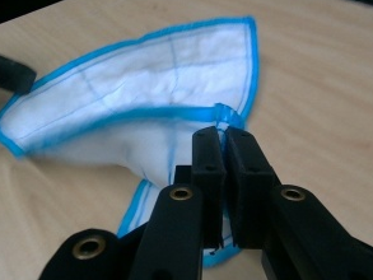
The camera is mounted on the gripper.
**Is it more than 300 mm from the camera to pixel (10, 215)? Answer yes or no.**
no

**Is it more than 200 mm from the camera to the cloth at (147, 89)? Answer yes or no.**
yes

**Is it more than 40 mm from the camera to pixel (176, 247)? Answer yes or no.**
yes

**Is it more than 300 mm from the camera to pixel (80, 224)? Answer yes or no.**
no

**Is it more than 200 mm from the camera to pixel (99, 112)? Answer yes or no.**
yes

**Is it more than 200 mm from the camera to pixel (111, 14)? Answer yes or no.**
yes

